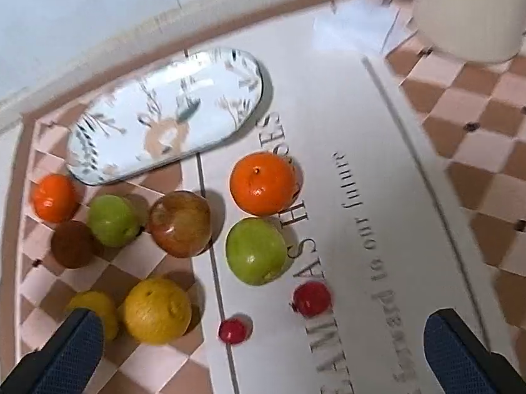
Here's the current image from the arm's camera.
From the green fruit at (253,245) to the small red fruit at (313,299) it is 6.9 centimeters.
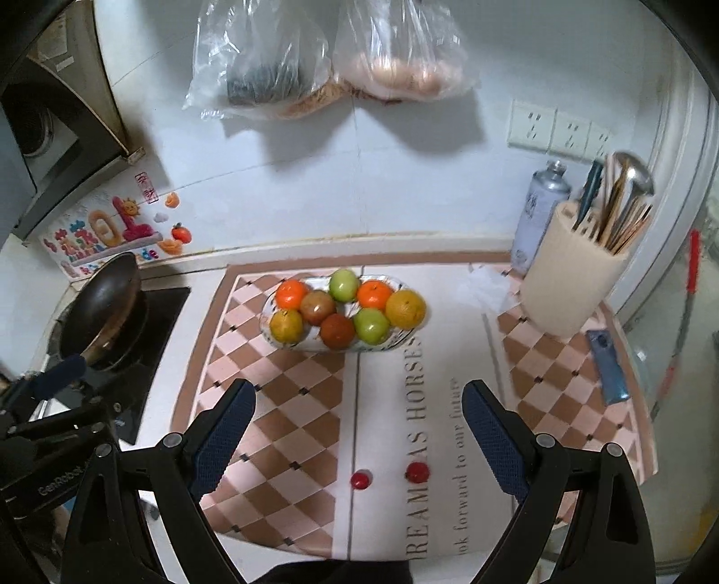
From the plate at (310,343) to the yellow citrus fruit at (405,311) it is 17.1 centimeters.
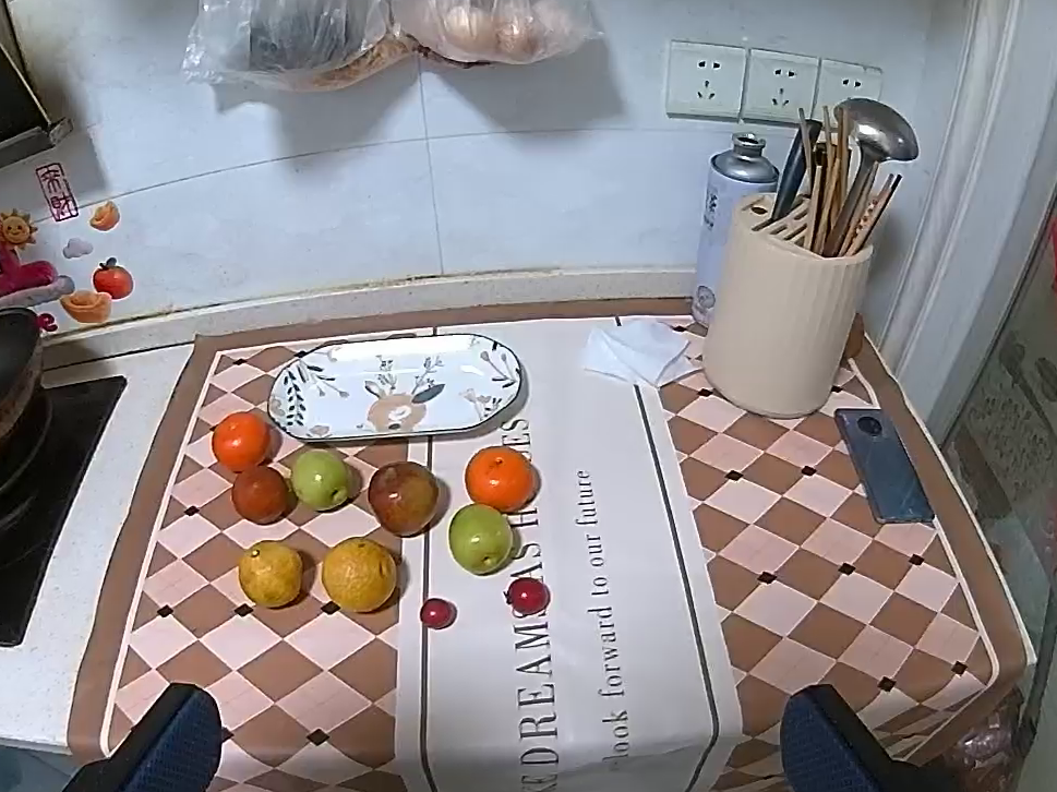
From the spray can at (737,175) to the cream utensil holder at (787,303) it is 17.1 centimeters.
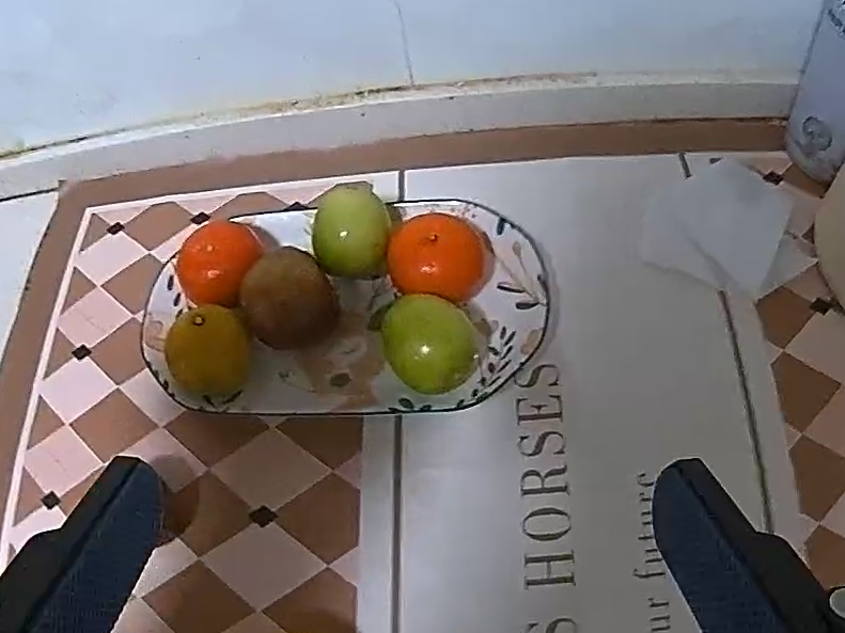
From the brown fruit at (287,301) to the plate at (334,378) it is 6.3 centimeters.
